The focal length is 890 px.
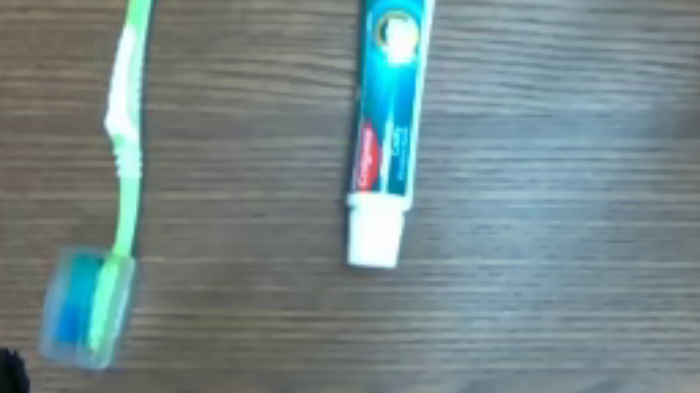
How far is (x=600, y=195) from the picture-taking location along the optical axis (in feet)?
0.99

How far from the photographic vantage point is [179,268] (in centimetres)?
30.9

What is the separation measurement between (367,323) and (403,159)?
5.7 cm

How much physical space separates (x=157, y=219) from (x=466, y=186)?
0.342 ft

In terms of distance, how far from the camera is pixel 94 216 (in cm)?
31.2

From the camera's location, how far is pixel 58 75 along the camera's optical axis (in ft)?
1.04

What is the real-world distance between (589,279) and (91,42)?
19.0 centimetres

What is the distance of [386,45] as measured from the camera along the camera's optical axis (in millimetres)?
294

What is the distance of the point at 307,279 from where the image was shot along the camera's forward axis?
307 mm

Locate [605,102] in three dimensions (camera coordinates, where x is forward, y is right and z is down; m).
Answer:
(0.305, 0.091, -0.033)

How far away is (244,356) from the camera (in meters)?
0.31

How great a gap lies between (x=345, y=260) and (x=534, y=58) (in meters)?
0.10

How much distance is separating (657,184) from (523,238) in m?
0.05

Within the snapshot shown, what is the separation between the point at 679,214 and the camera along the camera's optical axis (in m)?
0.30

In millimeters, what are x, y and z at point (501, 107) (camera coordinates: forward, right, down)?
(307, 53, -31)

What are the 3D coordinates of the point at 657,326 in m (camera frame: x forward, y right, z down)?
(0.299, 0.105, 0.044)

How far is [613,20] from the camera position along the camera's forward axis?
30.7 cm

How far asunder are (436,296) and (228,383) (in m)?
0.07
